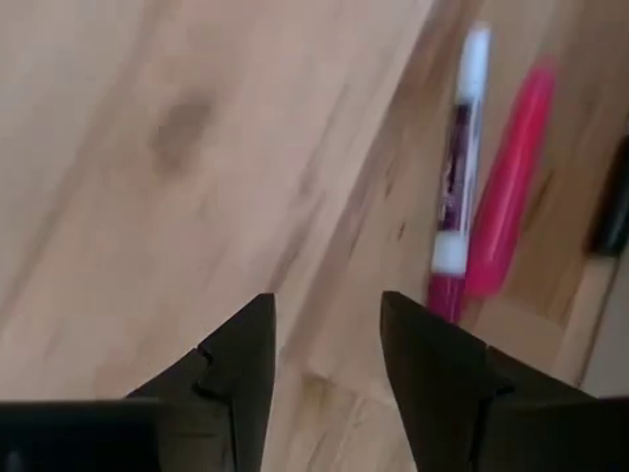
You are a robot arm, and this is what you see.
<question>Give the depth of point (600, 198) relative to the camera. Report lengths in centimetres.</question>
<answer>16.0 centimetres, roughly.</answer>
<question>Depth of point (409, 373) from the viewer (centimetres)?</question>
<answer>8.5 centimetres or so.</answer>
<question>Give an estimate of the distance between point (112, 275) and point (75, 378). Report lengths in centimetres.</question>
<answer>Approximately 3.5 centimetres.</answer>
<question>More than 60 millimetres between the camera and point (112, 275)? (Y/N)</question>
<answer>Y</answer>
